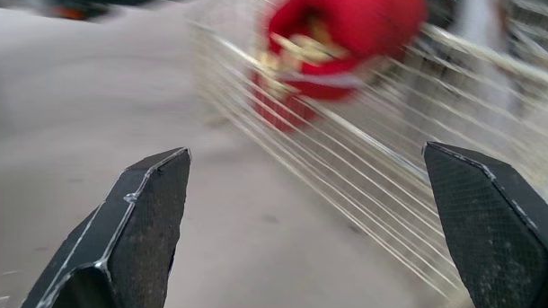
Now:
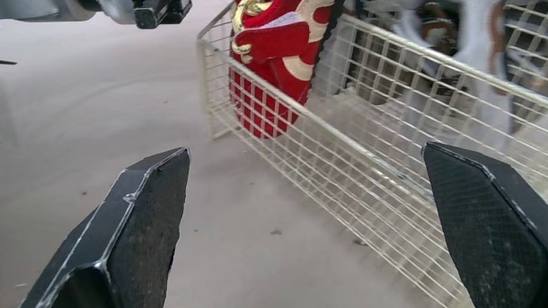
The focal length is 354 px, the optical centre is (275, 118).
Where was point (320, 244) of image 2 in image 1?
[316, 231]
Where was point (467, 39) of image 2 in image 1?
[470, 16]
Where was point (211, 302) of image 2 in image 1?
[204, 288]
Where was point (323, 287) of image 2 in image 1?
[319, 274]
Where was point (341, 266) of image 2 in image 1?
[338, 253]
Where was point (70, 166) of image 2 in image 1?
[64, 152]
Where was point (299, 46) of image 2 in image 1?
moved
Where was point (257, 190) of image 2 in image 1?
[253, 176]
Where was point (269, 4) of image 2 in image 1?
moved
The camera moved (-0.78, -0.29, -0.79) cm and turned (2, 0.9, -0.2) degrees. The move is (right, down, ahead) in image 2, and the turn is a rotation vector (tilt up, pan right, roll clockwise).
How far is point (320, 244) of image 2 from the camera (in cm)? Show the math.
In image 1: (316, 231)
Lens distortion: small
With the camera's turn undone = (316, 231) rotated by (-2, -0.9, 0.2) degrees = (310, 245)
Disparity in x = 310 − 320 = -10 px
Pixels from centre = 310 − 275 = 35 px
Depth = (focal length × move right − pixels from centre × move ahead) / disparity = (354 × (-0.78) − 35 × (-0.79)) / (-10) = (-276.12 − (-27.65)) / (-10) = -248.47 / (-10) = 24.8 cm
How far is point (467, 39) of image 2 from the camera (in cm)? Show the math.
In image 1: (470, 16)
Lens distortion: small
With the camera's turn undone = (470, 16) rotated by (-2, -0.9, 0.2) degrees = (461, 31)
Disparity in y = 31 − 39 = -8 px, too small to triangulate
Depth ≈ 20.2 cm
